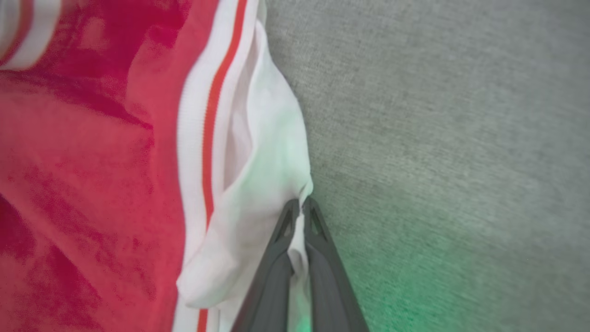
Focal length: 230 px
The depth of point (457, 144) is 0.10 metres.
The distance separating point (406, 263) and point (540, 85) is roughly 0.10 metres.
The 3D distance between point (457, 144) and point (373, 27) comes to 0.07 metres.
